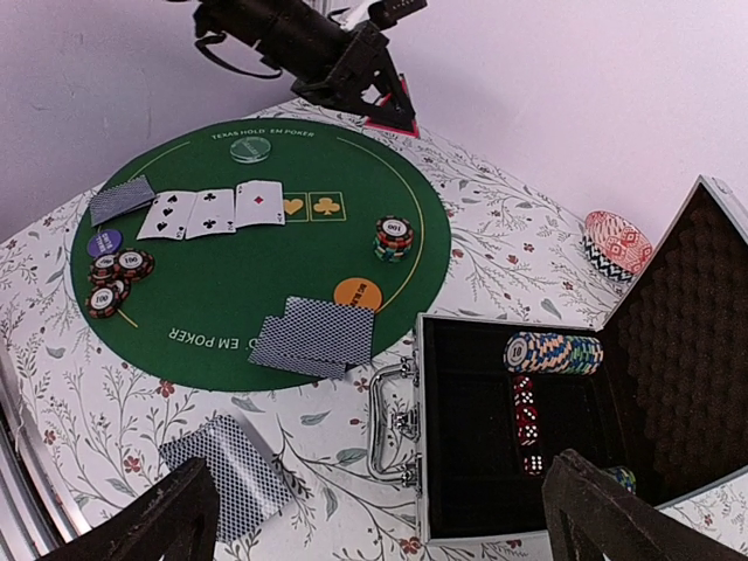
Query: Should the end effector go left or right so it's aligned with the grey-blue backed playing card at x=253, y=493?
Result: Left.
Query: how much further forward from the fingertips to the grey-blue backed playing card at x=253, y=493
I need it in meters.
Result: 0.097 m.
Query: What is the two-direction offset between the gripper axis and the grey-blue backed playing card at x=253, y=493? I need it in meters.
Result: 0.089 m to the left; 0.157 m down.
